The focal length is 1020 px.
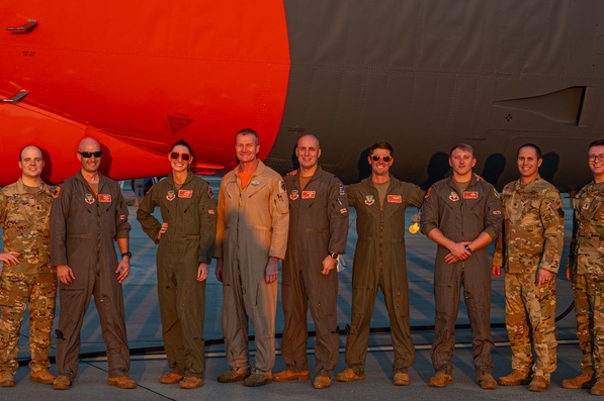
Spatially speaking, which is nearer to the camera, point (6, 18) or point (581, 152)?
point (6, 18)

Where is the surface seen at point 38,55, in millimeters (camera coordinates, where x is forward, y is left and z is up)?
(7967, 2087, 1156)

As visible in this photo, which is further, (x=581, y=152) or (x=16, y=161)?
(x=581, y=152)

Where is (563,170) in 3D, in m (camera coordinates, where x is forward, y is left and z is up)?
(9.79, -2.46, 0.29)

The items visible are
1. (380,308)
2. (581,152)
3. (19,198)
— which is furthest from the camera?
(380,308)

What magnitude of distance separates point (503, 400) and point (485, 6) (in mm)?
3436

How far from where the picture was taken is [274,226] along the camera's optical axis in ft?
25.4

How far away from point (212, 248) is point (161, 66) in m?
1.58

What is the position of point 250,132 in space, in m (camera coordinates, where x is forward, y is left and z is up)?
(7.84, 0.40, 0.52)

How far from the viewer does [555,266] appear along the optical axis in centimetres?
774

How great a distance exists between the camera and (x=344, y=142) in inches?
355

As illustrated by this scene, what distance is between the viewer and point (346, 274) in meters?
15.8

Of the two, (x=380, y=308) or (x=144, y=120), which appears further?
(x=380, y=308)

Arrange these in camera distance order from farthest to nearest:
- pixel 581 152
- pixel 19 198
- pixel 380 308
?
pixel 380 308
pixel 581 152
pixel 19 198

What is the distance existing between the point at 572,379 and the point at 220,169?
3515mm

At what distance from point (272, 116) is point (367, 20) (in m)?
1.14

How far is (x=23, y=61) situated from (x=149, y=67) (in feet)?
3.27

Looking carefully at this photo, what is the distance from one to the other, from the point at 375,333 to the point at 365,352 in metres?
2.22

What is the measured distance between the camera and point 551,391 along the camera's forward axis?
25.9ft

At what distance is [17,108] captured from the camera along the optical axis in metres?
8.09

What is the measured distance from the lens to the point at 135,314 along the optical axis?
11.2 meters

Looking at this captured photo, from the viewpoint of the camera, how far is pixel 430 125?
9.13 meters

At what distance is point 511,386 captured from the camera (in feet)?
26.2
